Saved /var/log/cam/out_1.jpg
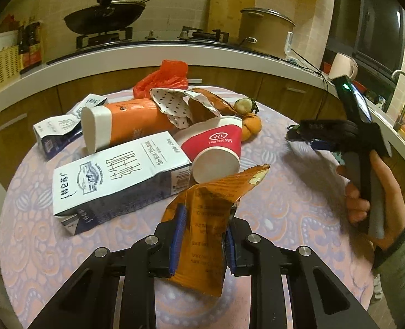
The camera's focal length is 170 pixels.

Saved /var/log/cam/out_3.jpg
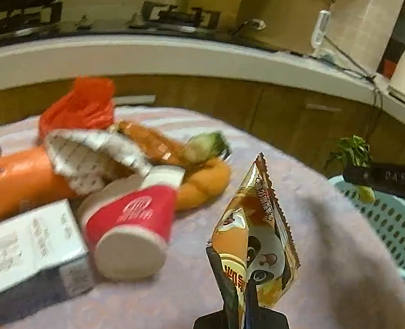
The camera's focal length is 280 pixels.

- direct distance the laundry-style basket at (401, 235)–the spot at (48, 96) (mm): 715
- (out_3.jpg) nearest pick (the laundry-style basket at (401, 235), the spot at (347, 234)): spot at (347, 234)
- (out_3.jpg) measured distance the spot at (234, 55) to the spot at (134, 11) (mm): 601
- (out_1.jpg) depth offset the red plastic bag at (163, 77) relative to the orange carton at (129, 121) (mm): 86
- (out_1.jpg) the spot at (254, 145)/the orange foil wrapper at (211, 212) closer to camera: orange foil wrapper at (211, 212)
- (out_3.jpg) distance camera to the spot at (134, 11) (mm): 857
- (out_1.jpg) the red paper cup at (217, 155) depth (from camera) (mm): 155
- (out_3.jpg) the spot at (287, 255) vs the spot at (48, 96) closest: spot at (287, 255)
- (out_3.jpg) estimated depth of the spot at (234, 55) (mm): 470
